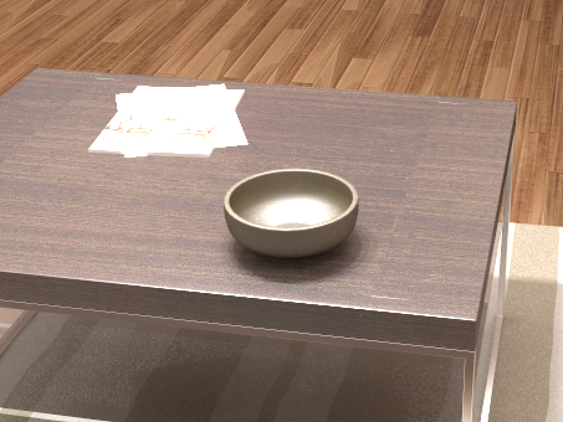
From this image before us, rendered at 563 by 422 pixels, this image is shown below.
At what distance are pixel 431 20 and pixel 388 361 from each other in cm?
279

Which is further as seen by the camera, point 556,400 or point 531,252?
point 531,252

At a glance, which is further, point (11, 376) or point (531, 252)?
point (531, 252)

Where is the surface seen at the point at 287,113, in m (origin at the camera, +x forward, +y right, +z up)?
(2.31, 0.01, 0.20)

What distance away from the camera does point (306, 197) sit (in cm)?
190

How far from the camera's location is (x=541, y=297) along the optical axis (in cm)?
265

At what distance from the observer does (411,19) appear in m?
4.58

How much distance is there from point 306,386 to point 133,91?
84cm

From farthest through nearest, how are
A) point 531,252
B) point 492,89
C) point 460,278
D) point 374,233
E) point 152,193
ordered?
point 492,89, point 531,252, point 152,193, point 374,233, point 460,278

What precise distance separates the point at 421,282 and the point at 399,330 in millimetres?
98

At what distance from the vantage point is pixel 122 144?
2187 millimetres

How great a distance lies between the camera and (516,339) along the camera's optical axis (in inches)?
98.5

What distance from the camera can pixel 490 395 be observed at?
2.32m

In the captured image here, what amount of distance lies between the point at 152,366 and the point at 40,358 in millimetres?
214

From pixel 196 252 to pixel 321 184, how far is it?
0.80 feet

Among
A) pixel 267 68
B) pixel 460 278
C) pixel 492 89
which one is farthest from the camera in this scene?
pixel 267 68

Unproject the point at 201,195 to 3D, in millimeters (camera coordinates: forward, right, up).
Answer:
(1995, -142, 28)

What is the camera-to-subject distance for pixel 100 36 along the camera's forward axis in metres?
4.50

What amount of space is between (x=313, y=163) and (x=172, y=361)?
1.49 feet

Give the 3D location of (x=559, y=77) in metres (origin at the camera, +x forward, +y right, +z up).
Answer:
(3.95, 1.01, 0.49)

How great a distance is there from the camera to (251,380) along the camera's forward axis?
78.1 inches

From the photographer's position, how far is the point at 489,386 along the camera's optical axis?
92.3 inches

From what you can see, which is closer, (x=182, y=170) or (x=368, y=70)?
(x=182, y=170)
